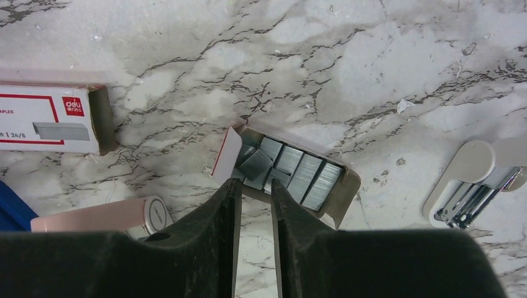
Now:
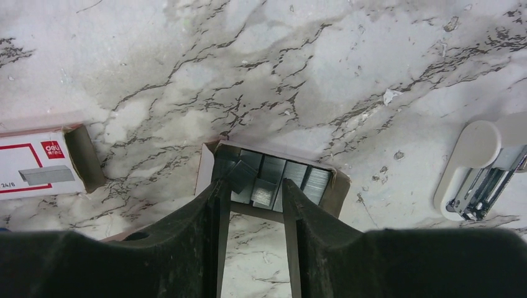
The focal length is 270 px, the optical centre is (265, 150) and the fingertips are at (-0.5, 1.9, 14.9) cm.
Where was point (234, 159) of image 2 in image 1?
[253, 144]
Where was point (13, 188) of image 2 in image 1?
[23, 139]
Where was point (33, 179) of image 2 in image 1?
[46, 133]
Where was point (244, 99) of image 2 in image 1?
[270, 86]
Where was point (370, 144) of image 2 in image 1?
[377, 147]
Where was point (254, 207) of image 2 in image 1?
[265, 193]
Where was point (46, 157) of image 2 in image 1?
[64, 113]
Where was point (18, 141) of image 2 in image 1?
[39, 92]
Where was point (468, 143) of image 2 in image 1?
[464, 159]
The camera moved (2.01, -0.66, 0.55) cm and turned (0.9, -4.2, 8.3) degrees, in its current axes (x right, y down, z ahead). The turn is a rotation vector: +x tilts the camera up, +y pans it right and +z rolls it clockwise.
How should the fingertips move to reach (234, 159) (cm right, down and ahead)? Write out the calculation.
Same point in image 1: (253, 144)
Lens distortion: small
Corrected for the turn = (253, 144) rotated by (-0.9, 4.2, -8.3) degrees = (272, 149)
Parallax in x = 272 - 234 = 38 px
Pixels from centre = 272 - 265 = 7 px
Depth = (focal length * move right - pixels from centre * move ahead) / parallax = (270 * 2.01 - 7 * 0.55) / 38 = (542.7 - 3.85) / 38 = 538.85 / 38 = 14.2 cm
Right of the camera = (x - centre x) * depth / focal length = (234 - 265) * 14.2 / 270 = -1.6 cm
Down from the camera = (y - centre y) * depth / focal length = (159 - 150) * 14.2 / 270 = 0.5 cm
Offset = (right, down, depth) - fingertips = (-1.6, 0.5, 14.2) - (-0.5, 1.9, 14.9) = (-1.1, -1.4, -0.7) cm
Between the fingers? maybe
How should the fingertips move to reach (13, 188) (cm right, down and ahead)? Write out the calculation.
Same point in image 1: (23, 139)
Lens distortion: small
Corrected for the turn = (23, 139) rotated by (-0.9, 4.2, -8.3) degrees = (58, 175)
Parallax in x = 58 - 13 = 45 px
Pixels from centre = 58 - 265 = -207 px
Depth = (focal length * move right - pixels from centre * move ahead) / parallax = (270 * 2.01 - (-207) * 0.55) / 45 = (542.7 - (-113.85)) / 45 = 656.55 / 45 = 14.6 cm
Right of the camera ≈ -13.8 cm
Down from the camera ≈ 2.1 cm
Offset = (right, down, depth) - fingertips = (-13.8, 2.1, 14.6) - (-0.5, 1.9, 14.9) = (-13.3, 0.2, -0.3) cm
Between the fingers? no
